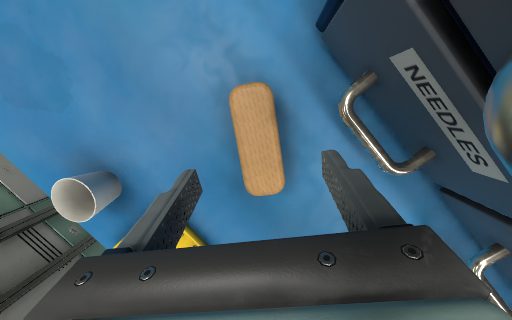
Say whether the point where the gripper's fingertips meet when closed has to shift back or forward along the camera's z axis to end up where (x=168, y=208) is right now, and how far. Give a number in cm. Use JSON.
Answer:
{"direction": "back", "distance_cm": 4.0}

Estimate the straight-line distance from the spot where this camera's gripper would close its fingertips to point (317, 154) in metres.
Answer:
0.079

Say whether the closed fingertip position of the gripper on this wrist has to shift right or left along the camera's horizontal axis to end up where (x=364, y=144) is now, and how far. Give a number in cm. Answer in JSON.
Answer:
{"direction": "right", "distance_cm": 7.7}

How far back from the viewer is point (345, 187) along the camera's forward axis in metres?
0.102

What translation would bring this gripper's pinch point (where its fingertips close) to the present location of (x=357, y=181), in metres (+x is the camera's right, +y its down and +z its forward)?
(0.048, 0.002, -0.049)

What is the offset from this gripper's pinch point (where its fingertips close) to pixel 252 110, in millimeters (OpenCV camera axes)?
(-5, -48, 14)

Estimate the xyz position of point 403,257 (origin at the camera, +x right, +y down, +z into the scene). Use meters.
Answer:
(0.036, 0.024, 0.052)

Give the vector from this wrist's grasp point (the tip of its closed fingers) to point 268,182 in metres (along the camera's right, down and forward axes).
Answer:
(0.009, 0.010, 0.027)

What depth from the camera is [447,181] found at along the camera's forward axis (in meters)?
0.163

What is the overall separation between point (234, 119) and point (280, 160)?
1.98 inches

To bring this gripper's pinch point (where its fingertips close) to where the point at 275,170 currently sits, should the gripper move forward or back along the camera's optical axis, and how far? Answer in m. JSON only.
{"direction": "forward", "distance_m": 0.024}

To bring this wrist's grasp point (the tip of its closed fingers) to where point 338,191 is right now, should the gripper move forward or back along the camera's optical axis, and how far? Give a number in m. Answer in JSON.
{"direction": "back", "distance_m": 0.041}

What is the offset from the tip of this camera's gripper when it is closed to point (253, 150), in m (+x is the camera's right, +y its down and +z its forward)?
(-0.004, -0.017, 0.021)

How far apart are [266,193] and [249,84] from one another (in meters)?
0.091

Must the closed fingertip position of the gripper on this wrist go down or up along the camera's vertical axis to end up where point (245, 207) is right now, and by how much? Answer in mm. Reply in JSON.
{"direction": "down", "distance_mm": 42}

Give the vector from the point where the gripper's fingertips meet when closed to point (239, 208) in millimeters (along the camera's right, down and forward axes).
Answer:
(-20, 43, 73)

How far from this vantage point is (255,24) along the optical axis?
182 millimetres

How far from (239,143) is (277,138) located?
0.103ft

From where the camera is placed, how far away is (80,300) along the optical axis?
5.7cm

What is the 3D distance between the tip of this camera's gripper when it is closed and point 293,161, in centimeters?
6.6
